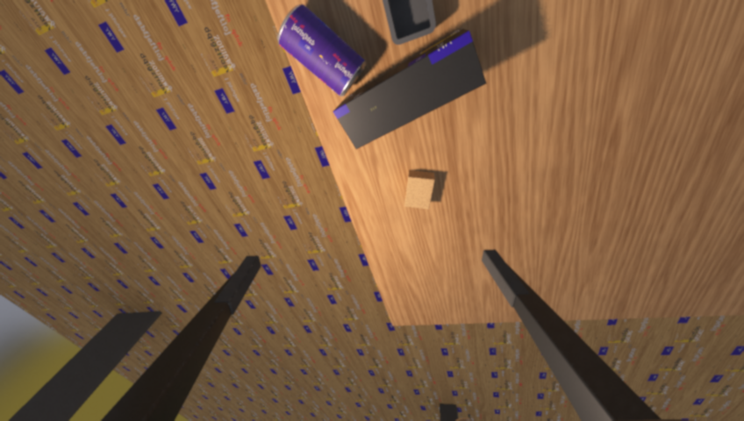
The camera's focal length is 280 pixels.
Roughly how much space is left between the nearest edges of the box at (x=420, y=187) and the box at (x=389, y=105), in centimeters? 10.8
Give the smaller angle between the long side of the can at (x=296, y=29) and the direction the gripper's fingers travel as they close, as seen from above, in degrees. 39
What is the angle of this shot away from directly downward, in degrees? 36
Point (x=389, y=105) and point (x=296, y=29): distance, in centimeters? 16.5
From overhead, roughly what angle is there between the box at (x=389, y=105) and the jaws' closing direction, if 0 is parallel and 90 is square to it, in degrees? 29
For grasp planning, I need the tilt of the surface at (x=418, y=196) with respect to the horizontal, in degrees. 0
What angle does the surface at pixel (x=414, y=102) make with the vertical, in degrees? 90
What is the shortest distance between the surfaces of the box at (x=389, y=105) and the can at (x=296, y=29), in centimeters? 0.7
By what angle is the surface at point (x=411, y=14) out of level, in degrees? 0
